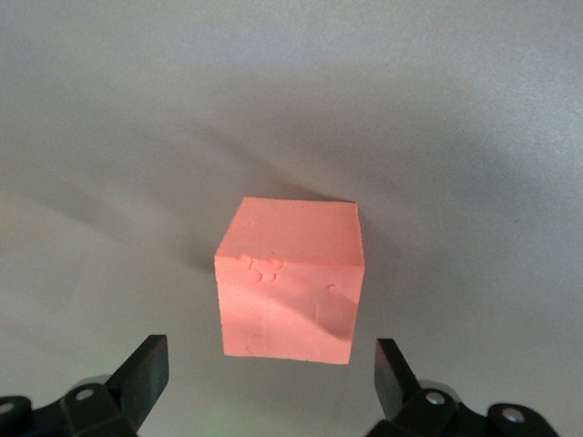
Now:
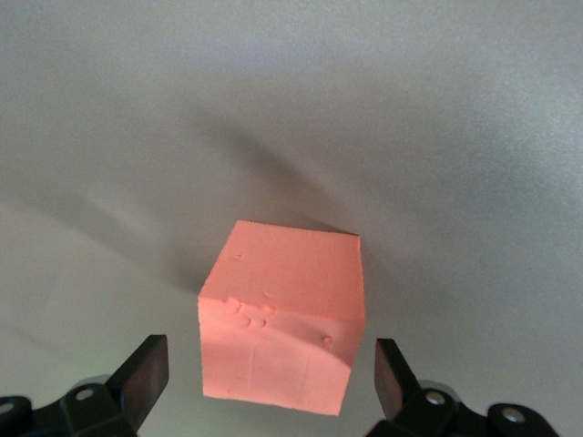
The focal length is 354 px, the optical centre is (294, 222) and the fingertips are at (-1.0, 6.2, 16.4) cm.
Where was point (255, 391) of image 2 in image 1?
[271, 346]
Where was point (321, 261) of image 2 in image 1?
[322, 224]
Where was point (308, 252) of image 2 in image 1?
[310, 218]
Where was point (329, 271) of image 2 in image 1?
[330, 232]
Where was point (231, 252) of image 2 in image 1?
[241, 221]
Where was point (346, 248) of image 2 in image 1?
[345, 212]
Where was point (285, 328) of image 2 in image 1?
[293, 280]
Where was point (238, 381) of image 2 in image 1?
[254, 338]
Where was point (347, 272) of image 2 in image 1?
[346, 231]
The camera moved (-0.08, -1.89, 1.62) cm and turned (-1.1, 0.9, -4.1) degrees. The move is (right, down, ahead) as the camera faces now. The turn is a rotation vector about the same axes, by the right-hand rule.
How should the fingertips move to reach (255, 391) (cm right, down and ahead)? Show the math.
Same point in image 1: (271, 346)
Lens distortion: small
Without the rotation = (271, 346) rotated by (1.1, -0.9, 4.1) degrees = (257, 336)
Parallax in y = 336 - 391 = -55 px
Pixels from centre = 336 - 222 = 114 px
Depth = (focal length × move down - pixels from centre × move ahead) / parallax = (354 × (-1.89) - 114 × 1.62) / (-55) = (-669.06 - 184.68) / (-55) = -853.74 / (-55) = 15.5 cm
Right of the camera = (x - centre x) × depth / focal length = (255 - 294) × 15.5 / 354 = -1.7 cm
Down from the camera = (y - centre y) × depth / focal length = (391 - 222) × 15.5 / 354 = 7.4 cm
Offset = (right, down, depth) - fingertips = (-1.7, 7.4, 15.5) - (-1.0, 6.2, 16.4) = (-0.7, 1.2, -0.9) cm
Would closing now pinch that exact spot? maybe
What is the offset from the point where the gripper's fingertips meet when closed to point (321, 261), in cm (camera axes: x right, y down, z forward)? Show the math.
Same point in image 1: (322, 224)
Lens distortion: small
Without the rotation = (322, 224) rotated by (1.1, -0.9, 4.1) degrees = (316, 219)
Parallax in y = 219 - 261 = -42 px
Pixels from centre = 219 - 222 = -3 px
Depth = (focal length × move down - pixels from centre × move ahead) / parallax = (354 × (-1.89) - (-3) × 1.62) / (-42) = (-669.06 - (-4.86)) / (-42) = -664.2 / (-42) = 15.8 cm
Right of the camera = (x - centre x) × depth / focal length = (321 - 294) × 15.8 / 354 = 1.2 cm
Down from the camera = (y - centre y) × depth / focal length = (261 - 222) × 15.8 / 354 = 1.7 cm
Offset = (right, down, depth) - fingertips = (1.2, 1.7, 15.8) - (-1.0, 6.2, 16.4) = (2.2, -4.5, -0.6) cm
Would closing now pinch that exact spot? no
